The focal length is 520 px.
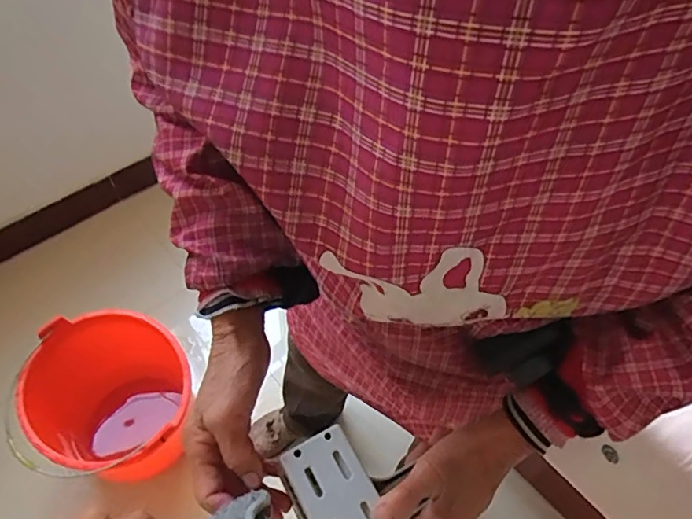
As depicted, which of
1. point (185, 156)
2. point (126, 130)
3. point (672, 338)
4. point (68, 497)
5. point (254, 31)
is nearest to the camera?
point (254, 31)

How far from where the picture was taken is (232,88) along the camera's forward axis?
0.212m

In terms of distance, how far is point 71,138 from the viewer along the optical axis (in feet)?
5.208

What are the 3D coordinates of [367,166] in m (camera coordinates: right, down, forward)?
(0.008, -0.035, 0.196)

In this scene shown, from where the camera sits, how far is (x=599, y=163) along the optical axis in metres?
0.185

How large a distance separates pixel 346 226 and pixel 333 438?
0.750 feet

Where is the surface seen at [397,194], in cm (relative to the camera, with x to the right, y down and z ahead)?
(1.9, -2.4, 19.3)

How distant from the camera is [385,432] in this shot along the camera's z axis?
3.603 feet

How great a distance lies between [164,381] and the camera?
53.35 inches

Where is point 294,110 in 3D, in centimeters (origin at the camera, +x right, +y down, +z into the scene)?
(-2.0, -5.9, 20.7)

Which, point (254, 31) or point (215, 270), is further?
point (215, 270)

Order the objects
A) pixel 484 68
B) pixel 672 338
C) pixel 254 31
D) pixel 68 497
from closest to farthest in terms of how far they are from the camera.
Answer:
pixel 484 68, pixel 254 31, pixel 672 338, pixel 68 497

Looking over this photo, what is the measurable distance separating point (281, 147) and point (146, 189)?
1.591 m

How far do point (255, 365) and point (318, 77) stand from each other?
242 millimetres

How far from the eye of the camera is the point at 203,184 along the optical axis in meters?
0.399

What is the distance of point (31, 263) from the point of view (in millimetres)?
1489

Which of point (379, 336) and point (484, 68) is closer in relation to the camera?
point (484, 68)

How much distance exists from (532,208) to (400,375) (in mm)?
367

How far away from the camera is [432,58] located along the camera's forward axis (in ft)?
0.513

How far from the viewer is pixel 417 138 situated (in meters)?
0.174

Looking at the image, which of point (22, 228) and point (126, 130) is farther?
point (126, 130)

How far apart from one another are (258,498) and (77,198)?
142.9 centimetres

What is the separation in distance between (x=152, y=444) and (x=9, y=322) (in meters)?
0.763
